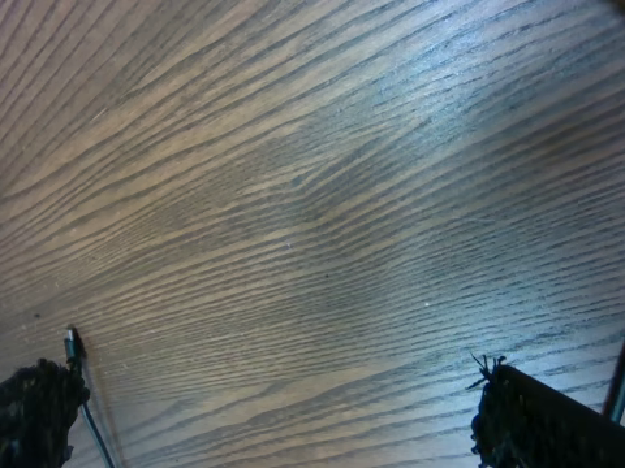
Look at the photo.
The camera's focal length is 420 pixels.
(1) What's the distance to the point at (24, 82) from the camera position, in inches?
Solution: ~8.7 in
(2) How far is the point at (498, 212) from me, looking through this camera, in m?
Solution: ~0.155 m
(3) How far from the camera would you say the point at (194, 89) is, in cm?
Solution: ~18.4 cm
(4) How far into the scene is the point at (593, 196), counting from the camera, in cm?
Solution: ~14.3 cm
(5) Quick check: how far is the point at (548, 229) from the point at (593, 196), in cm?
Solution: ~1.6 cm
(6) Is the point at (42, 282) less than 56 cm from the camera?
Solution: Yes
